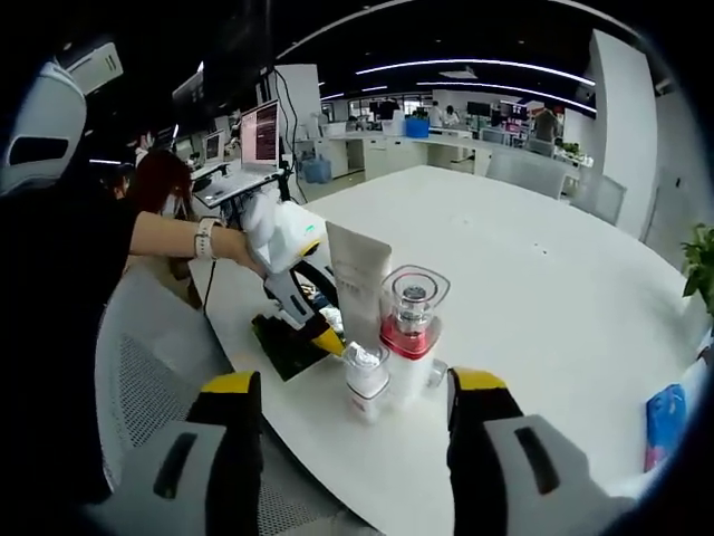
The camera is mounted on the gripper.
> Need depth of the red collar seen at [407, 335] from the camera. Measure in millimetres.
149 millimetres
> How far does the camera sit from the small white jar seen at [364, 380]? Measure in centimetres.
15.5 centimetres
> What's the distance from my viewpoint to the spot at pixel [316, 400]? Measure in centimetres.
23.6 centimetres
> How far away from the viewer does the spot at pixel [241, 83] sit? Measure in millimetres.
461 millimetres
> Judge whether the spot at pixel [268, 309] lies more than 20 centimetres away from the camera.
yes
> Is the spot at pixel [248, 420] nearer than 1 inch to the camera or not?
no
